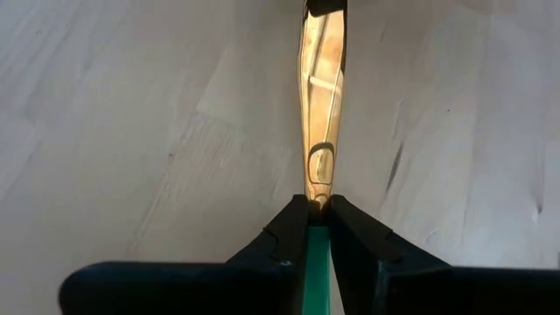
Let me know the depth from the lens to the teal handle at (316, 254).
9.2 cm.
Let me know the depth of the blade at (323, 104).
10.3 cm.
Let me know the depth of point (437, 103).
15.2 cm.
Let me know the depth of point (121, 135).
11.1 cm.
